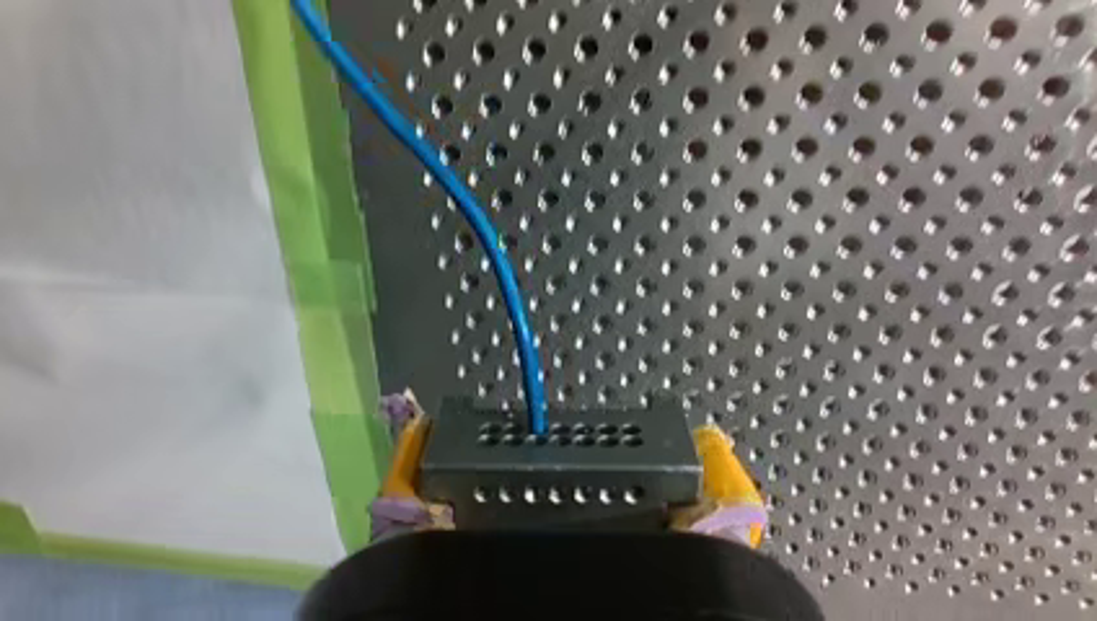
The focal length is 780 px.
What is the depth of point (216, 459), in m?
0.453
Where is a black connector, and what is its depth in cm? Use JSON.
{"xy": [557, 464], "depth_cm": 11.8}
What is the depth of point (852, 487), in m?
0.370
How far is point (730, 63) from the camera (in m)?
0.284
